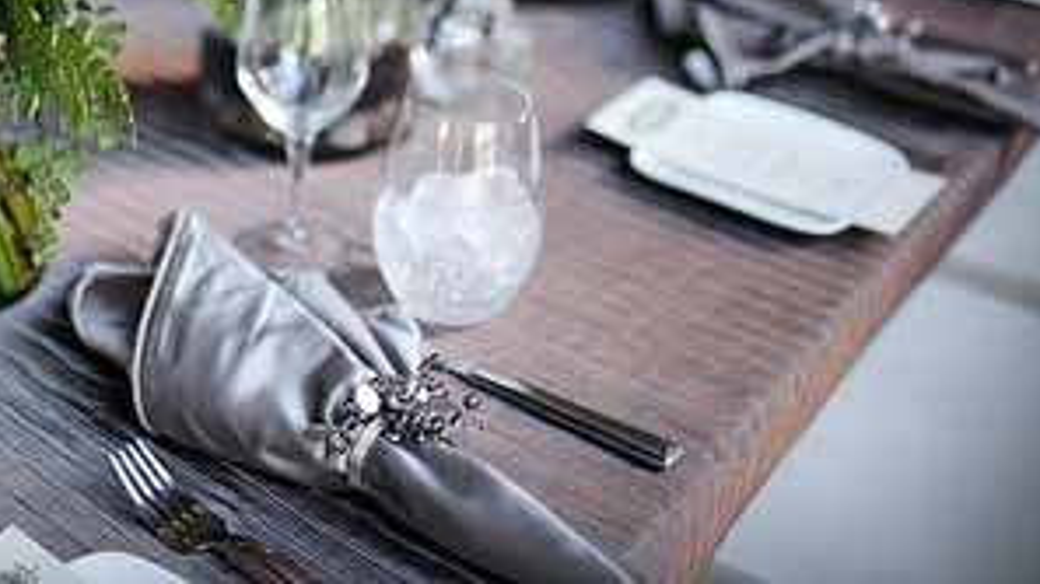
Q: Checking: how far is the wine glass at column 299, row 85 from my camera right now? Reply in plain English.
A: I'd say 5.0 ft.
